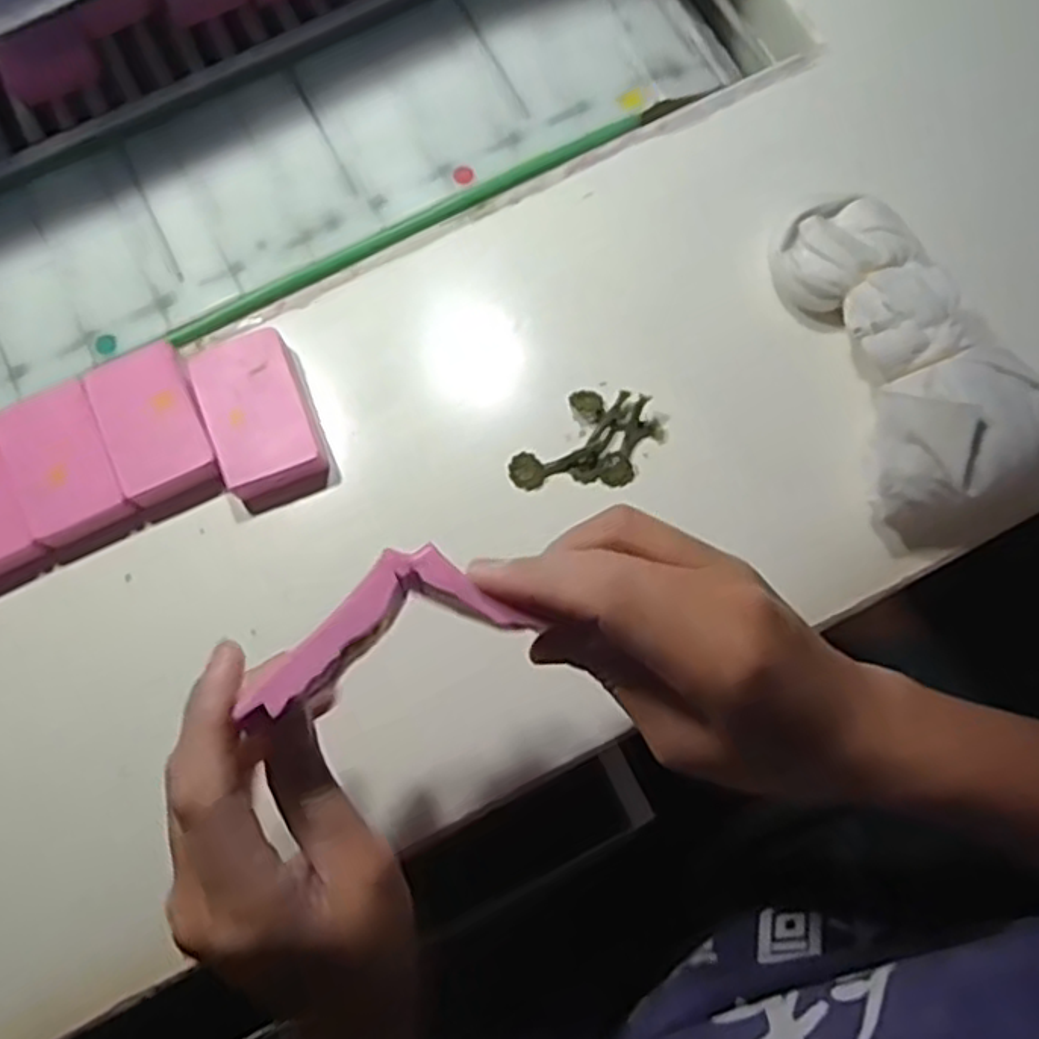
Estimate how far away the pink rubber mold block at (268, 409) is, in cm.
40.7
